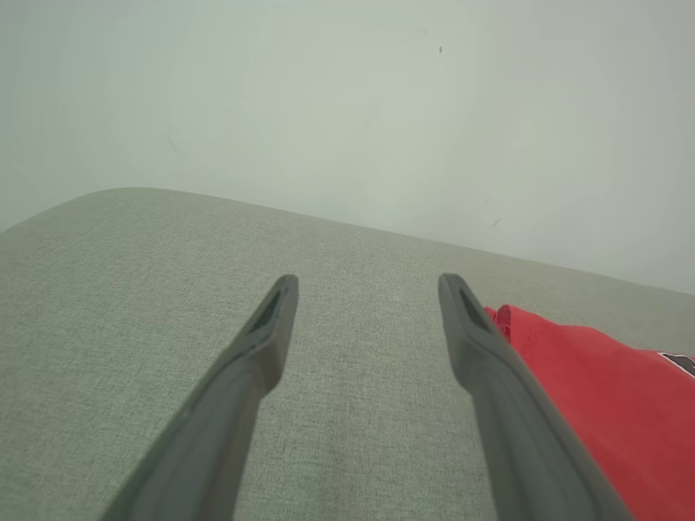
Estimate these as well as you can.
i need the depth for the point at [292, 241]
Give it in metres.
0.384 metres
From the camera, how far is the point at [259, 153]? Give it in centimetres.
59.4 centimetres
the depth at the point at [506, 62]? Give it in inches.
20.5 inches
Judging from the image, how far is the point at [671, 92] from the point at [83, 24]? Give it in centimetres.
90.5 centimetres
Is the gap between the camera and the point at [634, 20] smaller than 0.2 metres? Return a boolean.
False
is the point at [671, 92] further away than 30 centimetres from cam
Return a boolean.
True
